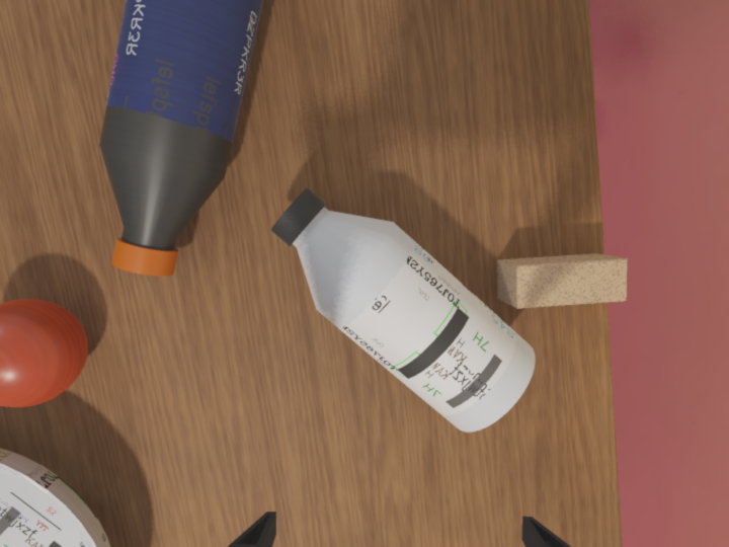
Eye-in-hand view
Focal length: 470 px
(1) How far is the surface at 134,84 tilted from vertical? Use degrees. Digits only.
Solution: 71
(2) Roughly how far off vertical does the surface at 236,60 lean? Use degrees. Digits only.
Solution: 23
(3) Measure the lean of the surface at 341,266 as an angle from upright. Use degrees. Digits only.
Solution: 58
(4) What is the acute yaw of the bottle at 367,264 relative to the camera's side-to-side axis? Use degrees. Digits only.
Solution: 42
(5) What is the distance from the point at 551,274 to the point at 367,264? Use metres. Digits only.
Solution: 0.11
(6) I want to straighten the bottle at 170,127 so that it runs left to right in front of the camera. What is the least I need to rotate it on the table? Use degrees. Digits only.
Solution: 76
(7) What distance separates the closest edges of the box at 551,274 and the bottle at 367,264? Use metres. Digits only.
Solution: 0.01
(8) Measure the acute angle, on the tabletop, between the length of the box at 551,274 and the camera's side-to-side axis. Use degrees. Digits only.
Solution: 3
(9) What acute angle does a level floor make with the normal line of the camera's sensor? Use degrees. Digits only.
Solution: 82
